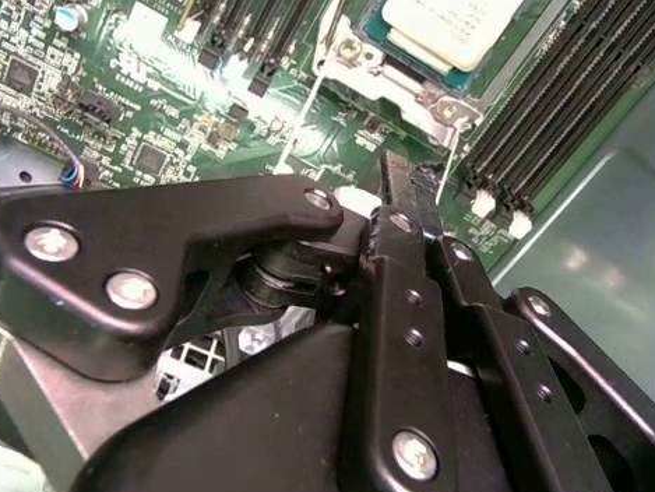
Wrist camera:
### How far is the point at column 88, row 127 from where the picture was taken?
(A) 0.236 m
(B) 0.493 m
(A) 0.236 m

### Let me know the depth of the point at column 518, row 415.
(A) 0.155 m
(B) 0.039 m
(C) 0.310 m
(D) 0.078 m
(D) 0.078 m

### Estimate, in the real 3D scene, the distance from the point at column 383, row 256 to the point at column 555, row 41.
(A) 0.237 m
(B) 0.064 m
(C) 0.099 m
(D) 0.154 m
(D) 0.154 m

